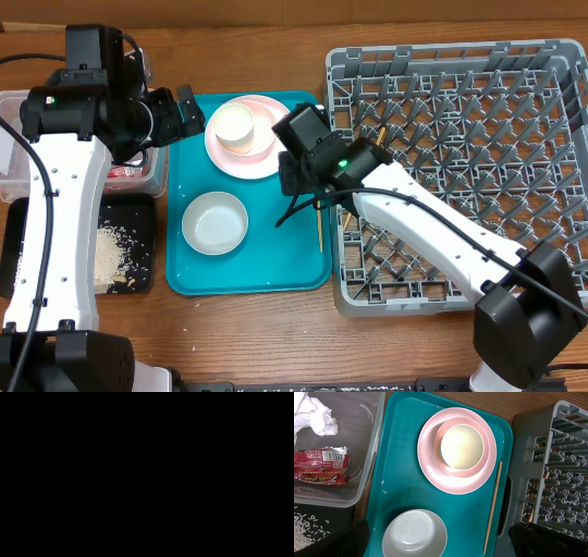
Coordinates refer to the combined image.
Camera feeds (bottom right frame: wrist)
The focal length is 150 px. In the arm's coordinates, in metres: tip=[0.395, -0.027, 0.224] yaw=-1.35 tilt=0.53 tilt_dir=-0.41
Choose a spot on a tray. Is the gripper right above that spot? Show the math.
Tray: pixel (461, 534)
Spot straight below the gripper: (405, 487)
Offset right in the image ~ 0.132 m
Offset up in the image ~ -0.120 m
Image right, in the arm's axes = (cos(yaw), sin(yaw)) = (cos(-1.35), sin(-1.35)) = (0.219, -0.976)
Image up, in the arm's axes = (-sin(yaw), cos(yaw)) = (0.976, 0.219)
Move = offset right * image right + offset up * image up = 0.132 * (0.219, -0.976) + (-0.120) * (0.976, 0.219) = (-0.088, -0.155) m
Target = tip + move = (0.395, -0.027) + (-0.088, -0.155) = (0.307, -0.182) m
Length of the move = sqrt((-0.088)**2 + (-0.155)**2) = 0.178 m
Lined up (within 0.02 m)? 0.178 >= 0.02, so no
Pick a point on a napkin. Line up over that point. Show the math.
Napkin: pixel (314, 415)
Spot straight below the gripper: (405, 487)
Offset right in the image ~ -0.142 m
Offset up in the image ~ 0.121 m
Image right, in the arm's axes = (cos(yaw), sin(yaw)) = (cos(-1.35), sin(-1.35)) = (0.219, -0.976)
Image up, in the arm's axes = (-sin(yaw), cos(yaw)) = (0.976, 0.219)
Move = offset right * image right + offset up * image up = -0.142 * (0.219, -0.976) + 0.121 * (0.976, 0.219) = (0.087, 0.165) m
Target = tip + move = (0.395, -0.027) + (0.087, 0.165) = (0.482, 0.138) m
Length of the move = sqrt(0.087**2 + 0.165**2) = 0.187 m
Lined up to begin with (within 0.02 m)? 0.187 >= 0.02, so no
